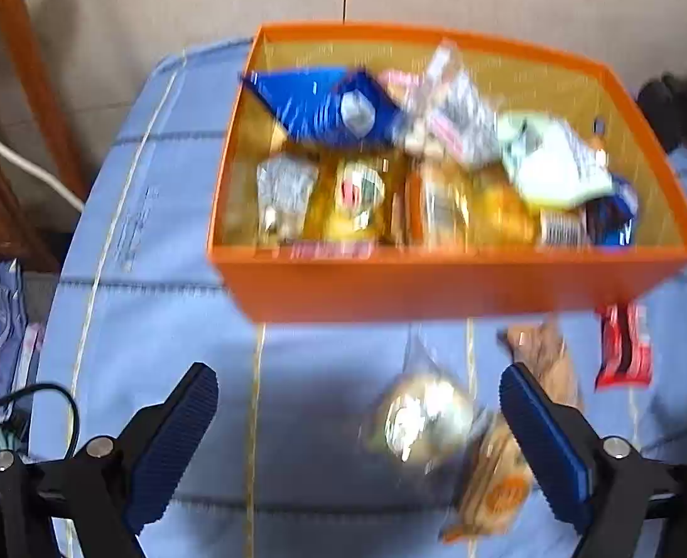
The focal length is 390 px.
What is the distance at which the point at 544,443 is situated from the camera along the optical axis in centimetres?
7.8

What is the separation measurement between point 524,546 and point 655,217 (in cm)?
28.4

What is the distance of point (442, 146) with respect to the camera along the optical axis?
23.7 centimetres

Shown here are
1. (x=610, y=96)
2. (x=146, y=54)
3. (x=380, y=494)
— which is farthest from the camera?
(x=146, y=54)

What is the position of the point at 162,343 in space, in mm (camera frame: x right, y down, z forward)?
(-139, 51, 273)

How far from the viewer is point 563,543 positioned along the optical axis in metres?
0.212

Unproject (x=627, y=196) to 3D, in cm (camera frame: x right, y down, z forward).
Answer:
(23.1, -6.6, 24.9)

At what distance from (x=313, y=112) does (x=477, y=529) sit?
0.290m

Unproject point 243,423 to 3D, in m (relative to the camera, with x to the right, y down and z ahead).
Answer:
(-0.071, 0.103, 0.254)

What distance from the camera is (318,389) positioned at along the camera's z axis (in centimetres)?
26.6

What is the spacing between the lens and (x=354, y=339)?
281 millimetres

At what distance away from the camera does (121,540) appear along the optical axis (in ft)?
0.152

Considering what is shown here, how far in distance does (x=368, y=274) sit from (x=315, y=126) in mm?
101

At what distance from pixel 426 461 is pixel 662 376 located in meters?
0.254

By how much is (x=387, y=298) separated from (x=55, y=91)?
617 millimetres

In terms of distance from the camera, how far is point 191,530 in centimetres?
21.8

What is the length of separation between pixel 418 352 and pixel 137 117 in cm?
38.7

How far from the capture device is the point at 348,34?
0.272 meters

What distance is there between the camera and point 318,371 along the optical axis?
0.888 feet

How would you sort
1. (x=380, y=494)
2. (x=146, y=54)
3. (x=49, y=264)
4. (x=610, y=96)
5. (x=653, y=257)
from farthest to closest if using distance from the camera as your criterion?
1. (x=49, y=264)
2. (x=146, y=54)
3. (x=610, y=96)
4. (x=380, y=494)
5. (x=653, y=257)

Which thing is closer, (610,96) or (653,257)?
(653,257)

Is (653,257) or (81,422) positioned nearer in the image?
(653,257)

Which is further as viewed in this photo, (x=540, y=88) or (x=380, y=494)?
(x=540, y=88)
